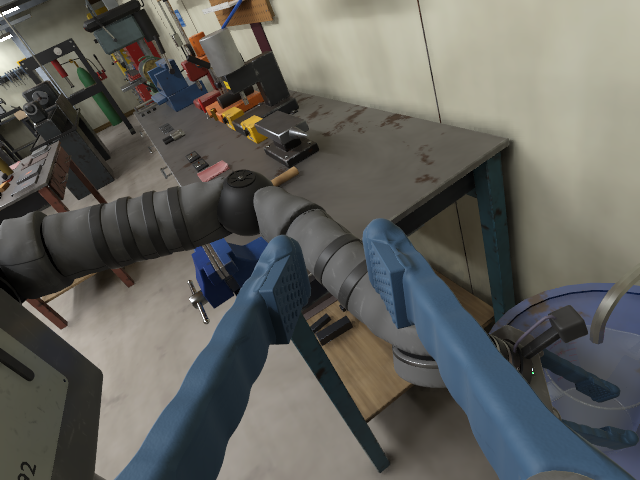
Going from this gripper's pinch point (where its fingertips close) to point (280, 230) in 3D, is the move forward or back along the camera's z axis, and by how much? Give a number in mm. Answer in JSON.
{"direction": "forward", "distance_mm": 339}

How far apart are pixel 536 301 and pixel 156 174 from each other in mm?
4562

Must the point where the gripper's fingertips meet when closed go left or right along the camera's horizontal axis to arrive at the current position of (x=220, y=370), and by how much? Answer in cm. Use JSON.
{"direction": "left", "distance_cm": 3.5}

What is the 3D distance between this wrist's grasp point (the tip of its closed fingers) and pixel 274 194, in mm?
378

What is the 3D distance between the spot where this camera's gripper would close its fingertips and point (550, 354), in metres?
0.417

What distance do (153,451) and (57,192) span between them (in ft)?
9.350

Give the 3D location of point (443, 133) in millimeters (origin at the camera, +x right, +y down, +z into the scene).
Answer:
(332, -287, 1052)

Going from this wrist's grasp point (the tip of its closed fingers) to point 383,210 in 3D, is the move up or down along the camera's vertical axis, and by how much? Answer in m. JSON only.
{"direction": "up", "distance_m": 0.076}

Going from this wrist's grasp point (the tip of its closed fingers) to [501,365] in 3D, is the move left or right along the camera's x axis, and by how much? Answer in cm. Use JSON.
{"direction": "right", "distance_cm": 3.5}

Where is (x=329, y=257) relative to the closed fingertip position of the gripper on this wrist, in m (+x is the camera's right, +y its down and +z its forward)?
(0.004, 0.012, 0.291)

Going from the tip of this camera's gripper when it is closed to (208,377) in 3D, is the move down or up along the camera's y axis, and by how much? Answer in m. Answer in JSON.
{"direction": "down", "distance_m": 0.028}

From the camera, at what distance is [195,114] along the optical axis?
2.258 m

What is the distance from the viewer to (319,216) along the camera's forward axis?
511 millimetres

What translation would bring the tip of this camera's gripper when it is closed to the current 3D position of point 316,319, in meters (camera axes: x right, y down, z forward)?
(-0.022, 0.320, 1.441)

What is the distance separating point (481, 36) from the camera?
0.844 meters

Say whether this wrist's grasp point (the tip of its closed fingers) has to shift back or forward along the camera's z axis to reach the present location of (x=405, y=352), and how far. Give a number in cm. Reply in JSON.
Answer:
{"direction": "forward", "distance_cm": 22.0}

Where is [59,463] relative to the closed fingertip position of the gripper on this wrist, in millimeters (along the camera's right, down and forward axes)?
(-266, 213, 211)

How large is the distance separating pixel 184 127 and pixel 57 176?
117.1 cm

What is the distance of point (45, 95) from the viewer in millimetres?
5269

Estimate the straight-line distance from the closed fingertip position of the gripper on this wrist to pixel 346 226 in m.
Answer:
0.713
